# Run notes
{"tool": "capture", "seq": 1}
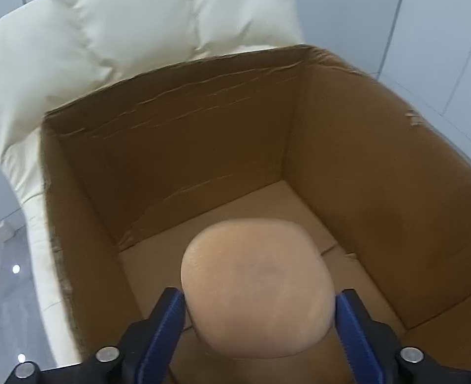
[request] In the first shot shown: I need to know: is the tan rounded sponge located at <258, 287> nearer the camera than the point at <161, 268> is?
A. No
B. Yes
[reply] B.
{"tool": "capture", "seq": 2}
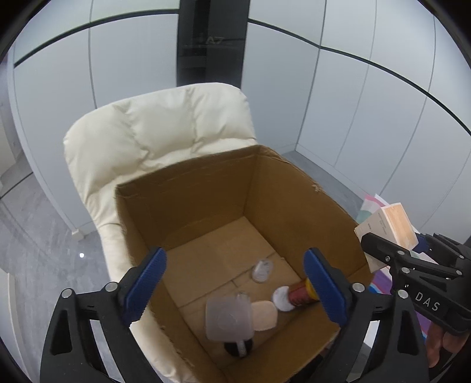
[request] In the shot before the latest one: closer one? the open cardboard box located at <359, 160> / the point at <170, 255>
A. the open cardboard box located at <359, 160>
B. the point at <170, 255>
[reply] A.
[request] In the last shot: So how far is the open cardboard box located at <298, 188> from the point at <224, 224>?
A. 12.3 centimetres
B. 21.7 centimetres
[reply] B.
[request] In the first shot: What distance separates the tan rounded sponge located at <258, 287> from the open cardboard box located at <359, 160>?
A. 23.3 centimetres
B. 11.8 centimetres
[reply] A.
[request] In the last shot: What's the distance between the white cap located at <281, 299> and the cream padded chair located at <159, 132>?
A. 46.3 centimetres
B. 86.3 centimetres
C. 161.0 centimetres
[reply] A.
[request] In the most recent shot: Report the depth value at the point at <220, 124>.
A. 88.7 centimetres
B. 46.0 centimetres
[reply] B.
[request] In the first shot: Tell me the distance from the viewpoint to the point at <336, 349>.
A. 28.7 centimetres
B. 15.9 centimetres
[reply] A.
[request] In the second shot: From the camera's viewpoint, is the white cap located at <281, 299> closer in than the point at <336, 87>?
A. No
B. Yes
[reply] B.
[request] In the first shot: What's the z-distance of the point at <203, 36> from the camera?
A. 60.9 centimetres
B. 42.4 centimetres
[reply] B.
